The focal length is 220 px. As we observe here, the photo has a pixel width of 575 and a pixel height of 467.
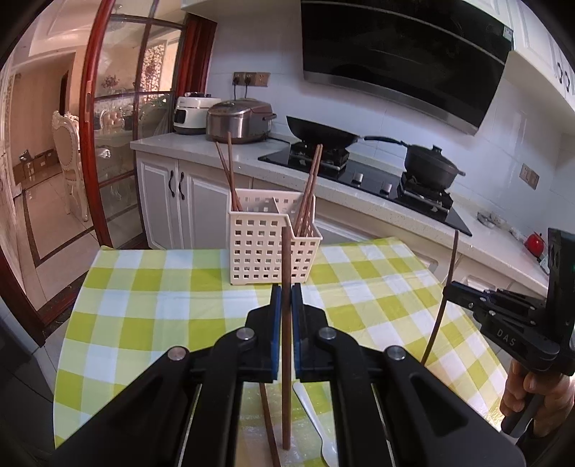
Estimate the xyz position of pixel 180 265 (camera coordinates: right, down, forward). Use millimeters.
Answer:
(-205, 56, 390)

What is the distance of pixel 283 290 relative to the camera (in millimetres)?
124

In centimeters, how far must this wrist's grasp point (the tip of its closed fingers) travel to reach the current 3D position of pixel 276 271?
24.7

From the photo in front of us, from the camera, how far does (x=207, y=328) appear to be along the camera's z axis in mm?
296

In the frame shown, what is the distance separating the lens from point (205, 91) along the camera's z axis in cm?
121.7

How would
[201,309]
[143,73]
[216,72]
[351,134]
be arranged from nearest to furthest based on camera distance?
[201,309] < [351,134] < [143,73] < [216,72]

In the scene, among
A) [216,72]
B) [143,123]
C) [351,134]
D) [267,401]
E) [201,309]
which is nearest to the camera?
[267,401]

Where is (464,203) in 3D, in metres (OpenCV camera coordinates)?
(0.969, -0.182, 0.915)

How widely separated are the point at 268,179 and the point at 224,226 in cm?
32.4

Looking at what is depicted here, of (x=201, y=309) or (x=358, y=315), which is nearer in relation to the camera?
(x=201, y=309)

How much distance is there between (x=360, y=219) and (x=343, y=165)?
1.029 ft

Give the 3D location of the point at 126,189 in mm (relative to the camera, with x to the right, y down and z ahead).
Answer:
(-1022, -298, 1125)

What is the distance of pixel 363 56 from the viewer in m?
0.686

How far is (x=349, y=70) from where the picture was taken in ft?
2.564

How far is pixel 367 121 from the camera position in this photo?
38.43 inches

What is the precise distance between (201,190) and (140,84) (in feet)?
2.894

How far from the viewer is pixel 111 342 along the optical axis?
0.223m

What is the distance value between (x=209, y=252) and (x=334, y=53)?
97.8 centimetres

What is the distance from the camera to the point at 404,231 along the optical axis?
0.595m

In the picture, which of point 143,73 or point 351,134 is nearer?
point 351,134

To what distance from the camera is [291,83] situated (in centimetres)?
102.4

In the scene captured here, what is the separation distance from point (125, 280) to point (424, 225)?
733 millimetres

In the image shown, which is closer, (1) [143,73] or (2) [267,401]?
(2) [267,401]

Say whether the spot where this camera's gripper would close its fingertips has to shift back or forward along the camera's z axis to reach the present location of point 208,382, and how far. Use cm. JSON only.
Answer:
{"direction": "back", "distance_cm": 7.6}

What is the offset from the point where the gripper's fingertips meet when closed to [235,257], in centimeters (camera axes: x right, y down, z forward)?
(-7.9, -0.2, 20.9)

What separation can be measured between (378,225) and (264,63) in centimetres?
113.2

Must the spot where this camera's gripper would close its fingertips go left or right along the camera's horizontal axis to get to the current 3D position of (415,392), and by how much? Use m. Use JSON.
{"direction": "right", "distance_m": 0.040}
